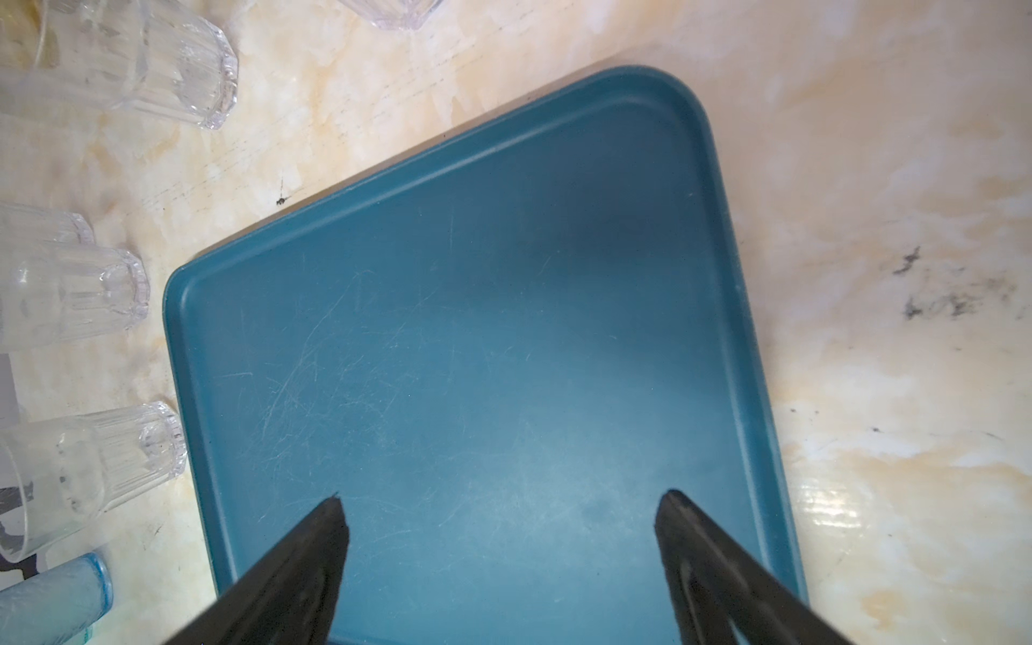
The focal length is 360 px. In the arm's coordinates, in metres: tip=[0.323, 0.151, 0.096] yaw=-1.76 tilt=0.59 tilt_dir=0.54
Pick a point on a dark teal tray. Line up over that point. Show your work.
Dark teal tray: at (467, 350)
Spot straight below the gripper: (578, 421)
Offset right in the picture ≈ -0.058 m
Offset up in the picture ≈ 0.028 m
Picture right, in the arm's axes = (cos(yaw), sin(yaw)) = (cos(-1.76), sin(-1.76)) = (-0.188, -0.982)
Picture up, in the arm's axes = (-sin(yaw), cos(yaw)) = (0.982, -0.188)
Move = offset right × picture right + offset up × picture up = -0.058 × (-0.188, -0.982) + 0.028 × (0.982, -0.188) = (0.038, 0.052) m
New position = tip + move = (0.323, 0.151) + (0.038, 0.052) = (0.361, 0.203) m
Length of the move = √(0.038² + 0.052²) = 0.064 m
Already lined up (within 0.02 m)? 0.064 ≥ 0.02, so no
